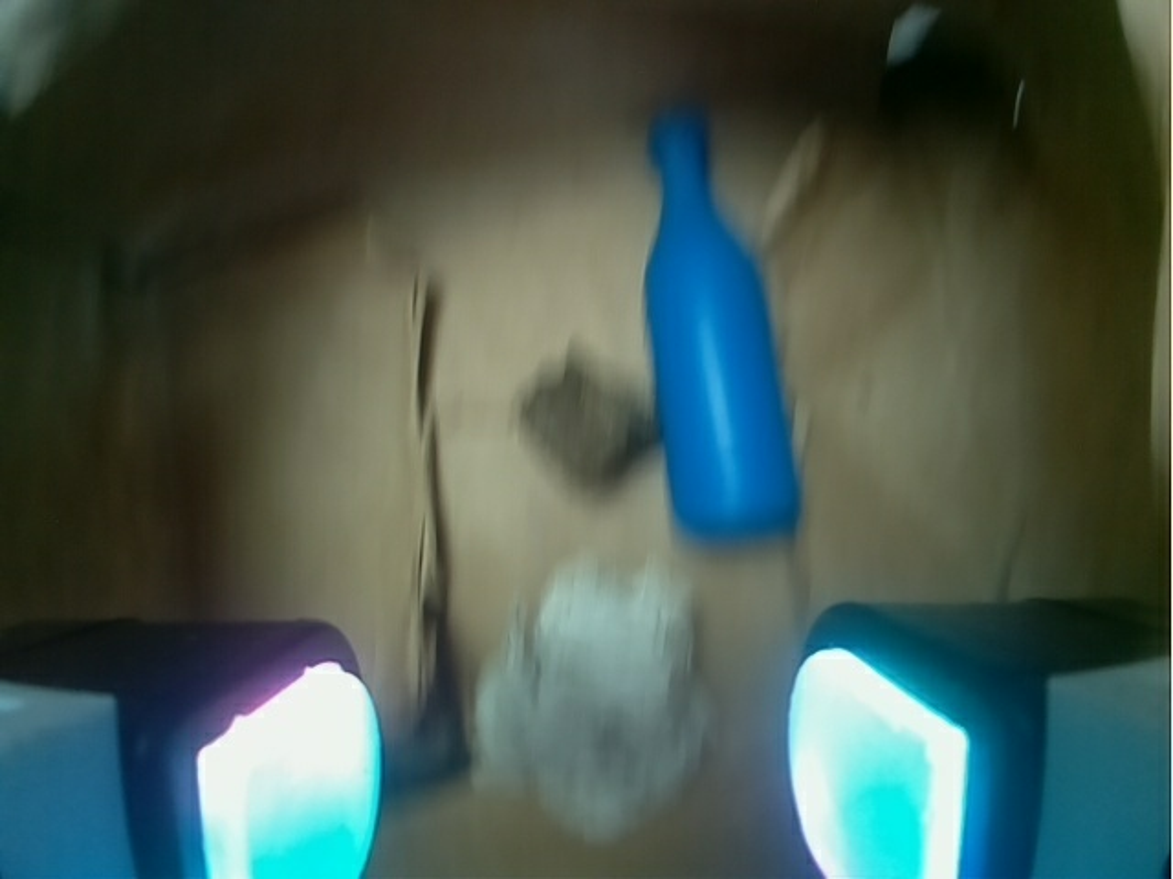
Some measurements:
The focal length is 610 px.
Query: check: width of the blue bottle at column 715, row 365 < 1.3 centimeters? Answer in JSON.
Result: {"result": false}
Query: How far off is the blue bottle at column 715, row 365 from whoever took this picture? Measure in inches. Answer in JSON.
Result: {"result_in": 5.8}
